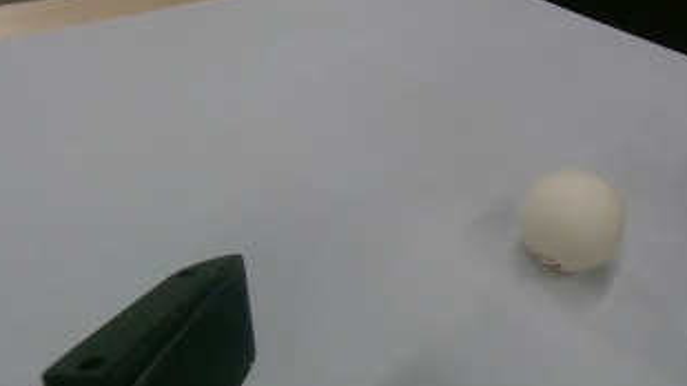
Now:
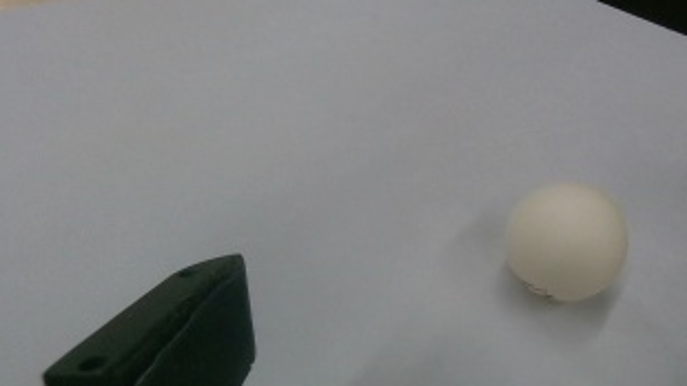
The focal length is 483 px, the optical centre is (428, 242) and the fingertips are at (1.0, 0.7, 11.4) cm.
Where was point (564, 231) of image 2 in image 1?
[571, 207]
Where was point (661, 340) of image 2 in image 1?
[660, 309]
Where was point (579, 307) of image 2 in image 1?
[585, 277]
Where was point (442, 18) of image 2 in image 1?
[453, 35]
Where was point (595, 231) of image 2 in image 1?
[598, 209]
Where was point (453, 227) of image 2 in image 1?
[470, 212]
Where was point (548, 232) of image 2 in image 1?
[557, 208]
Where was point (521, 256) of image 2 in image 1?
[534, 231]
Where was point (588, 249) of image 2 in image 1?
[592, 224]
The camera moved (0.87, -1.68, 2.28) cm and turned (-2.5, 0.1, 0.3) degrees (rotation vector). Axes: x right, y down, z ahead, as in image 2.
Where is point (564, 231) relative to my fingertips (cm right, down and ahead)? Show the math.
Same point in image 1: (571, 207)
Lens distortion: small
Corrected for the turn = (571, 207) rotated by (2.5, -0.1, -0.3) degrees = (570, 185)
Disparity in y = 185 − 231 = -46 px
Pixels from centre = 185 − 242 = -57 px
Depth = (focal length × move down − pixels from centre × move ahead) / disparity = (483 × (-1.68) − (-57) × 2.28) / (-46) = (-811.44 − (-129.96)) / (-46) = -681.48 / (-46) = 14.8 cm
Right of the camera = (x − centre x) × depth / focal length = (564 − 428) × 14.8 / 483 = 4.2 cm
Down from the camera = (y − centre y) × depth / focal length = (231 − 242) × 14.8 / 483 = -0.3 cm
From the fingertips = (right, down, depth) − fingertips = (4.2, -0.3, 14.8) − (1.0, 0.7, 11.4) = (3.2, -1.0, 3.4) cm
Between the fingers? no
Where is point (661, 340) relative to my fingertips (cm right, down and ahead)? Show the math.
Same point in image 1: (660, 309)
Lens distortion: small
Corrected for the turn = (660, 309) rotated by (2.5, -0.1, -0.3) degrees = (658, 286)
Disparity in y = 286 − 340 = -54 px
Pixels from centre = 286 − 242 = 44 px
Depth = (focal length × move down − pixels from centre × move ahead) / disparity = (483 × (-1.68) − 44 × 2.28) / (-54) = (-811.44 − 100.32) / (-54) = -911.76 / (-54) = 16.9 cm
Right of the camera = (x − centre x) × depth / focal length = (661 − 428) × 16.9 / 483 = 8.2 cm
Down from the camera = (y − centre y) × depth / focal length = (340 − 242) × 16.9 / 483 = 3.4 cm
From the fingertips = (right, down, depth) − fingertips = (8.2, 3.4, 16.9) − (1.0, 0.7, 11.4) = (7.2, 2.7, 5.5) cm
Between the fingers? no
